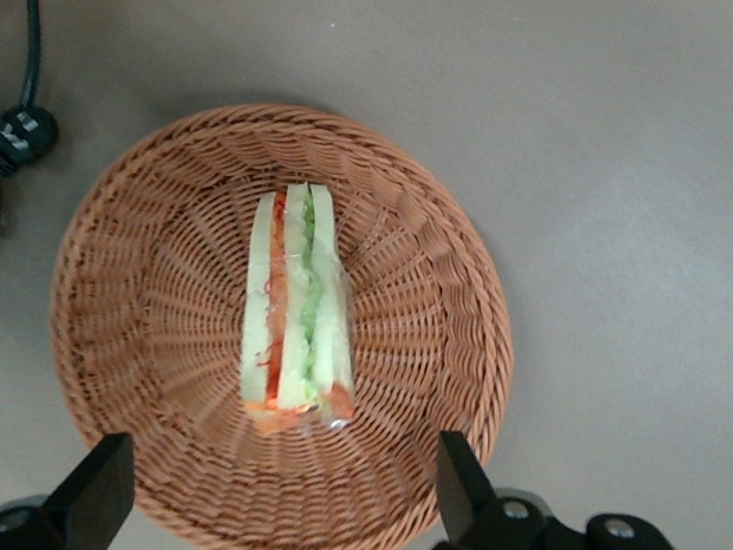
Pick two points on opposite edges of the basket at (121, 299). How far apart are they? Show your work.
Physical span ≈ 29.0 cm
Opposite edges: (51, 326), (509, 326)
Span in pixels = 509 - 51 = 458 px
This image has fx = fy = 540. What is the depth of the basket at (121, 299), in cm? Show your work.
Depth = focal length × physical span / span in pixels = 540 × 29.0 / 458 = 34.2 cm
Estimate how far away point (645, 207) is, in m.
0.329
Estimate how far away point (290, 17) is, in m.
0.354
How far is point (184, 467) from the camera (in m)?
0.374
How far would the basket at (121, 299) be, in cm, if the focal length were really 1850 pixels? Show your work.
Depth = focal length × physical span / span in pixels = 1850 × 29.0 / 458 = 117.1 cm
